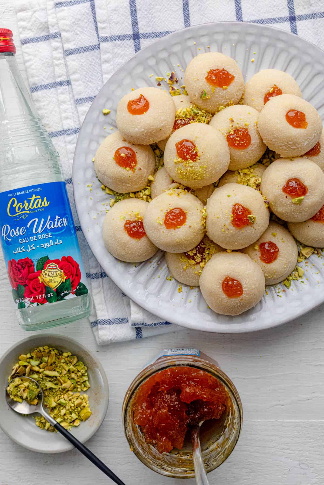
does the glass jar of apricot jam exceed 20 cm in distance from the camera
Reply YES or NO. -> YES
Compute the depth of the jar rim in camera coordinates. [centimeters] -> 42.4 cm
How far from the camera would you say the surface at [214, 172] is? [centimeters] -> 43.4 cm
Tell me the distance between the camera and the surface at [4, 70]. [centimeters] -> 45.9 cm
